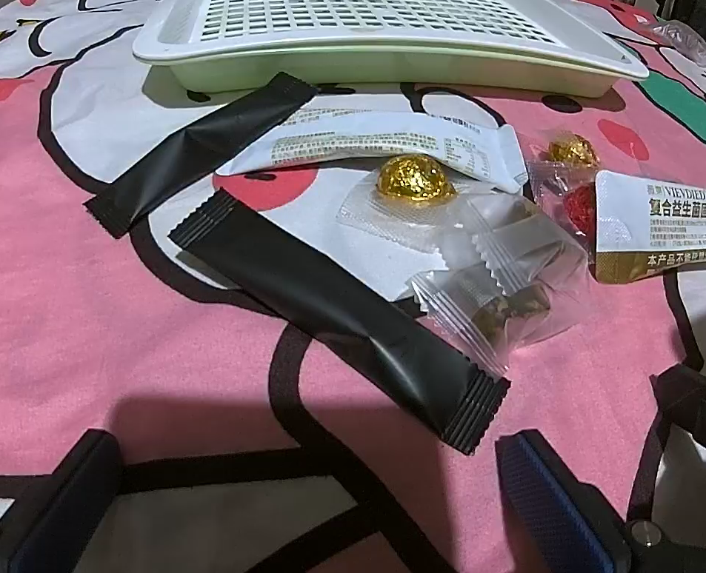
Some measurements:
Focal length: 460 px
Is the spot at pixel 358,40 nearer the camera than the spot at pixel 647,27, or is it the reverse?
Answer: spot at pixel 358,40
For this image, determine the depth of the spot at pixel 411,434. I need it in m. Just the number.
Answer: 0.116
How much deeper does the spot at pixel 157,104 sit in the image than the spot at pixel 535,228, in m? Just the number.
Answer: 0.080
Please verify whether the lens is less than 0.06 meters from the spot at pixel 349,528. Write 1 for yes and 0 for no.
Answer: 0
